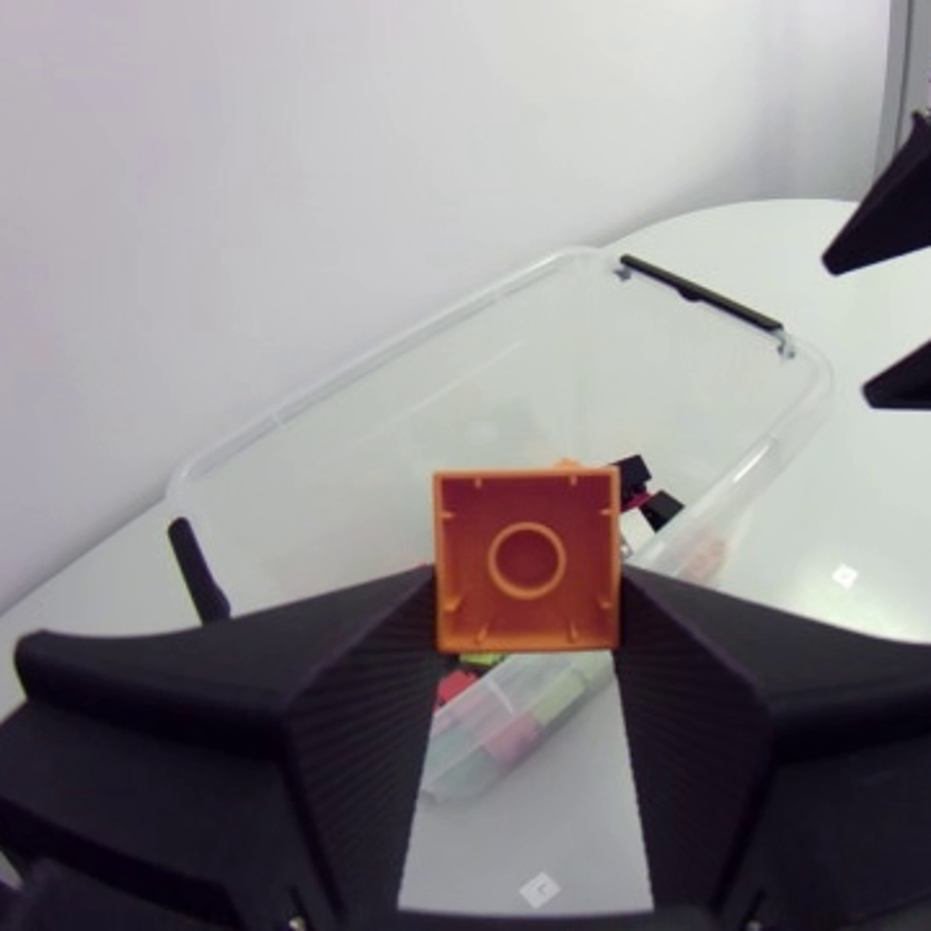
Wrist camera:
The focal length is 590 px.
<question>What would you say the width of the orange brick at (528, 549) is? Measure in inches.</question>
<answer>Approximately 1.3 in.</answer>
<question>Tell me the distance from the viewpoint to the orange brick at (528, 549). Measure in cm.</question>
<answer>Approximately 10.2 cm.</answer>
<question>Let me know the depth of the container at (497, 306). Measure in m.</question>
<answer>Approximately 0.332 m.</answer>
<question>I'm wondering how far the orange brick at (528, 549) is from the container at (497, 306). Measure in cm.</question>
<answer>Approximately 24.7 cm.</answer>
